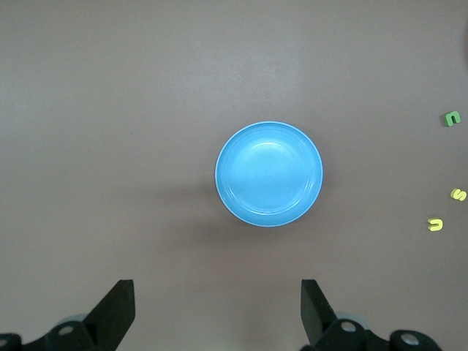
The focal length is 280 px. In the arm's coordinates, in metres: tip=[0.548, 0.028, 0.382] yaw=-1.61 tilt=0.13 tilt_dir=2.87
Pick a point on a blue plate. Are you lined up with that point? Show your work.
Blue plate: at (268, 175)
Where the gripper would land: (236, 168)
Gap right in the image ≈ 0.061 m
Gap up in the image ≈ -0.014 m
Image right, in the arm's axes = (cos(yaw), sin(yaw)) = (cos(-1.61), sin(-1.61)) = (-0.039, -0.999)
Image up, in the arm's axes = (-sin(yaw), cos(yaw)) = (0.999, -0.039)
Move = gap right × image right + gap up × image up = 0.061 × (-0.039, -0.999) + (-0.014) × (0.999, -0.039) = (-0.016, -0.060) m
Target = tip + move = (0.548, 0.028) + (-0.016, -0.060) = (0.532, -0.032) m
Length of the move = √((-0.016)² + (-0.060)²) = 0.062 m
Lined up (within 0.02 m)? 0.062 ≥ 0.02, so no
